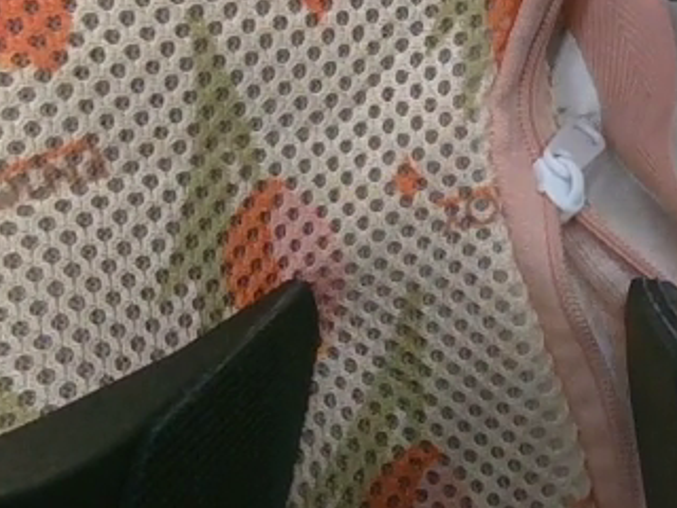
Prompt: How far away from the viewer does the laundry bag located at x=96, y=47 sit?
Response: The camera is 0.130 meters from the laundry bag located at x=96, y=47.

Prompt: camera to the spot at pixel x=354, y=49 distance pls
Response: The depth is 0.139 meters.

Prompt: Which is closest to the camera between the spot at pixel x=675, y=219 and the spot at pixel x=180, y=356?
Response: Looks like the spot at pixel x=180, y=356.

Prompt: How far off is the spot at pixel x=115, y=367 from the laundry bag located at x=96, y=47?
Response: My estimate is 0.044 meters.

